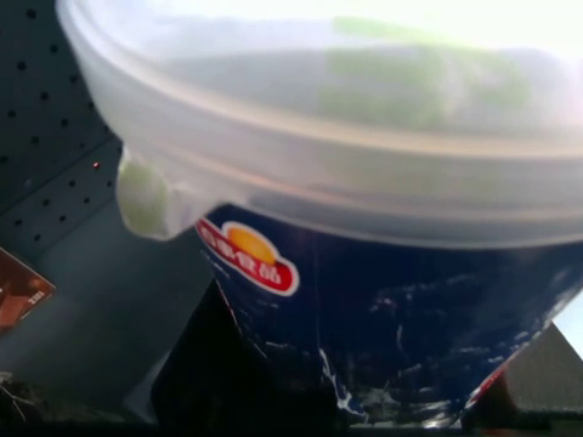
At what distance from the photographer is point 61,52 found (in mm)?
302

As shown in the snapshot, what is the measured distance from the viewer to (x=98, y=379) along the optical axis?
289 mm

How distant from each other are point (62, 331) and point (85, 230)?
0.317ft

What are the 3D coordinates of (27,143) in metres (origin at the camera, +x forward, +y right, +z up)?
(0.313, -0.196, 0.056)

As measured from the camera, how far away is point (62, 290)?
0.337 m

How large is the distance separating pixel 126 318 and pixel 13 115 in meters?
0.166

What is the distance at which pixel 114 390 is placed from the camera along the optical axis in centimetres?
28.3

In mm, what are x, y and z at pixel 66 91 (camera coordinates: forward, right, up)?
(316, -170, 96)

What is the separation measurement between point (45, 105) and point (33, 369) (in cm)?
19.3

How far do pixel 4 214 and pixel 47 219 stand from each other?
3.3 centimetres

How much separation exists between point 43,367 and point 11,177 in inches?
5.58

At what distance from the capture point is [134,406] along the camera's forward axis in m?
0.275

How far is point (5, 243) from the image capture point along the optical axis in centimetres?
33.3

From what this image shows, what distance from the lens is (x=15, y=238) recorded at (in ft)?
1.106

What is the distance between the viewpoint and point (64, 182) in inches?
13.68

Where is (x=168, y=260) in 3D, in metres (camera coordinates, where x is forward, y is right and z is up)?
(0.344, -0.103, -0.035)

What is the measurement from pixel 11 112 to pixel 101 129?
64 mm

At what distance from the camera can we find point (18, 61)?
0.937 ft
